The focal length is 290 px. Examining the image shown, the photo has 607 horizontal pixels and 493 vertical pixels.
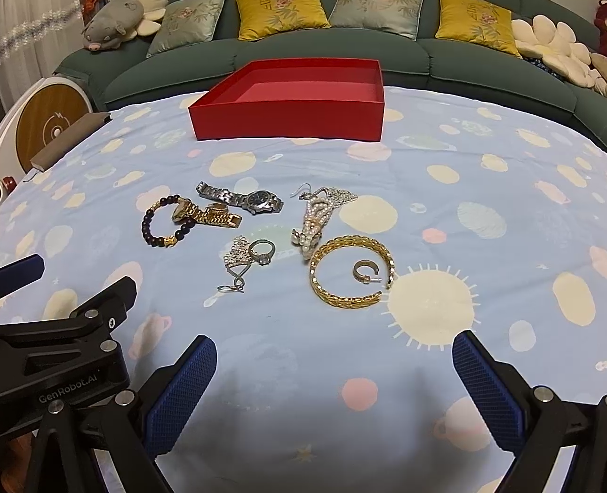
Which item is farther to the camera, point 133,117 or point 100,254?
point 133,117

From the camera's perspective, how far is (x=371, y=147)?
0.30 meters

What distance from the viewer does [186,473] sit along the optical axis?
0.11 meters

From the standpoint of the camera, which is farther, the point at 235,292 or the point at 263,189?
the point at 263,189

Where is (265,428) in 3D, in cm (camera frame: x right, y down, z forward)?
(-2.2, 9.6, 13.2)

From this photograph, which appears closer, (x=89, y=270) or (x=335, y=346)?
(x=335, y=346)

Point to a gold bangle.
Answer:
(353, 276)

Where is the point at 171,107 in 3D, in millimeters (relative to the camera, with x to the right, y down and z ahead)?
(-260, -263, 470)

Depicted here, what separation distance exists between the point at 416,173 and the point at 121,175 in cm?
36.1

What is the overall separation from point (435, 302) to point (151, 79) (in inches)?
51.17

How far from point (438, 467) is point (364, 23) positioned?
145.2 cm

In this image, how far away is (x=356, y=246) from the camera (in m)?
0.21

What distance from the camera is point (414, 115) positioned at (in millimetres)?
361

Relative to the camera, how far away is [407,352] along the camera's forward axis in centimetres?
15.3

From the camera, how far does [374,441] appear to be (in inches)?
4.77

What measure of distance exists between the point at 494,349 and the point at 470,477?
82mm

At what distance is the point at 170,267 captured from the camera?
0.21 metres

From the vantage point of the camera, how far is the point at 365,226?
0.734ft
